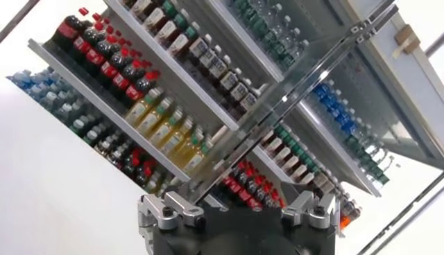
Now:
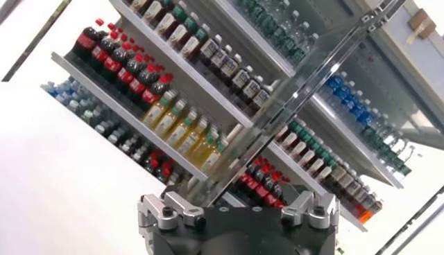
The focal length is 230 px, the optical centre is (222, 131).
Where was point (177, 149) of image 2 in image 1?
[160, 148]
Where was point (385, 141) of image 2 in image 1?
[367, 150]
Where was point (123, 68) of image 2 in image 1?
[106, 62]
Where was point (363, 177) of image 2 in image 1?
[344, 184]
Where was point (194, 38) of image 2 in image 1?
[183, 36]
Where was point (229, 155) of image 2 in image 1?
[213, 157]
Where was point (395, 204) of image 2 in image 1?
[372, 211]
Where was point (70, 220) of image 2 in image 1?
[25, 231]
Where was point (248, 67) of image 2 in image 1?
[237, 69]
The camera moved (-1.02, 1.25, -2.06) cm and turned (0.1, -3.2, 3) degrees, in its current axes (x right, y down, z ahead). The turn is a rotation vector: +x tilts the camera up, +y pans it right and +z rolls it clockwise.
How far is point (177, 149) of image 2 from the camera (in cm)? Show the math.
Same point in image 1: (160, 148)
Lens distortion: small
Corrected for the turn = (160, 148) rotated by (-0.1, 3.2, -3) degrees = (175, 151)
Parallax in x = 175 - 177 = -2 px, too small to triangulate
Depth ≈ 114.7 cm
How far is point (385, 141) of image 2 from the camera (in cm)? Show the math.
Same point in image 1: (367, 150)
Lens distortion: small
Corrected for the turn = (367, 150) rotated by (-0.1, 3.2, -3) degrees = (386, 143)
Parallax in y = 143 - 141 = 2 px, too small to triangulate
Depth ≈ 136.6 cm
